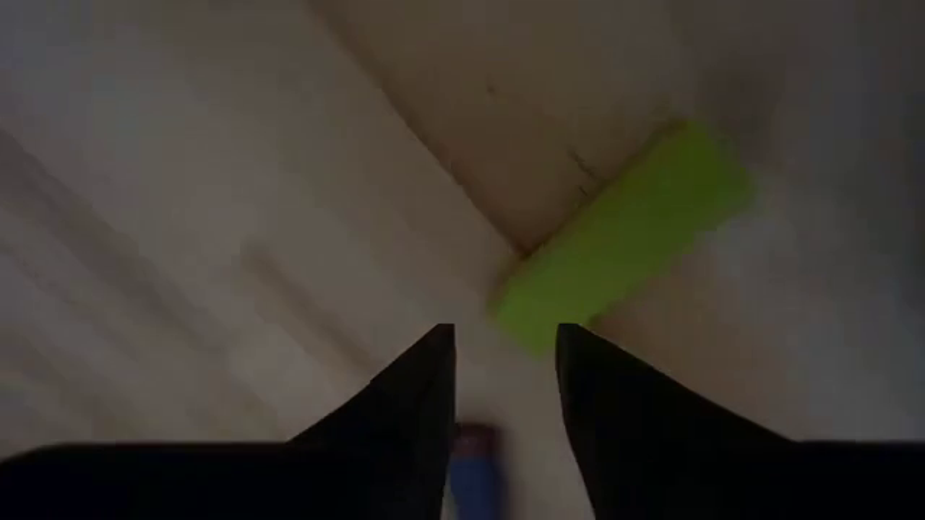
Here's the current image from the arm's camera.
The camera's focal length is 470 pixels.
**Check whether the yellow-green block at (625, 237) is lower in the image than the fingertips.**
no

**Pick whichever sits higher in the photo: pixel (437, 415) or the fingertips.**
the fingertips

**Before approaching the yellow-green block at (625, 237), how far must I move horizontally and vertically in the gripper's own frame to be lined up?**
right: 3.1 centimeters, up: 2.1 centimeters

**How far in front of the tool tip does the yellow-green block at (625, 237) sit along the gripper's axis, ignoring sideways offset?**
2.0 centimeters

